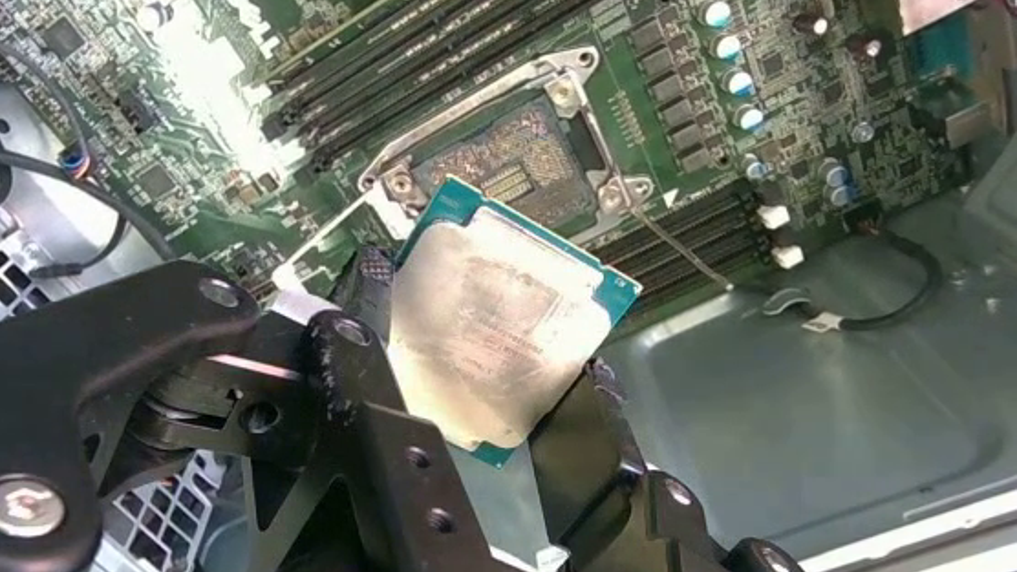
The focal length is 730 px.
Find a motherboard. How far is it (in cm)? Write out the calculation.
Position in the image: (255, 88)
Edge pixels: (88, 127), (948, 127)
Size in pixels = 948 - 88 = 860 px
Real size: about 31.8 cm
Depth = focal length * real size / size in pixels = 730 * 31.8 / 860 = 27.0 cm
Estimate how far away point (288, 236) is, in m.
0.306
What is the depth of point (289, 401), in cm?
11.0
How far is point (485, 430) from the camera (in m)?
0.151
